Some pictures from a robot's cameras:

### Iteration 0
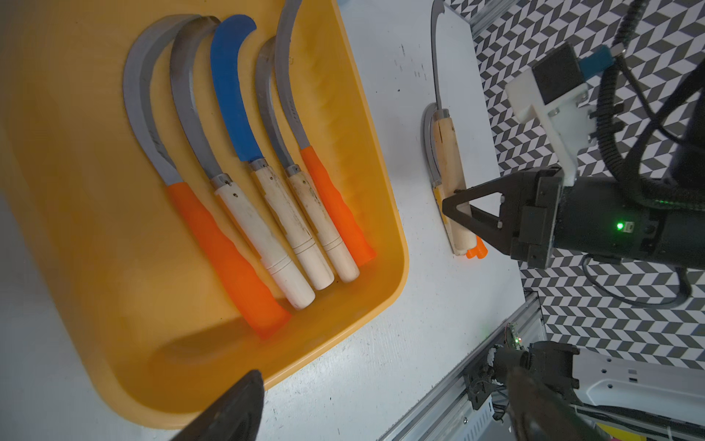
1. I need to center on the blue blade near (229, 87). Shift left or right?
Left, as far as I can tell.

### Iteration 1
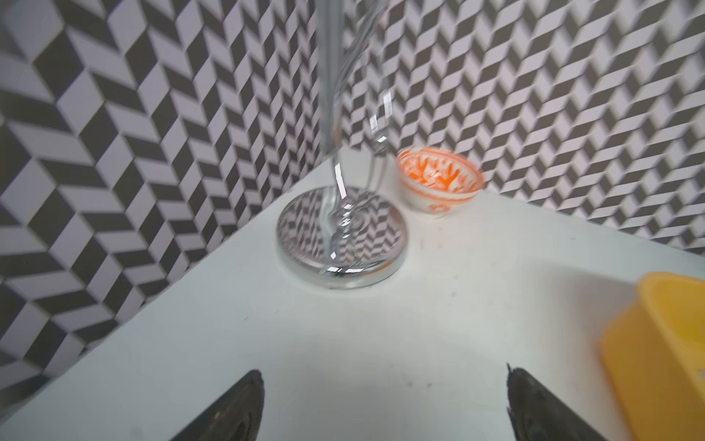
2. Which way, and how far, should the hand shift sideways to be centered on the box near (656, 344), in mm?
Roughly 195 millimeters to the right.
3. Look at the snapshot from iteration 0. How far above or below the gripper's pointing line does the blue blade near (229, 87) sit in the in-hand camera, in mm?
Target offset 96 millimeters up.
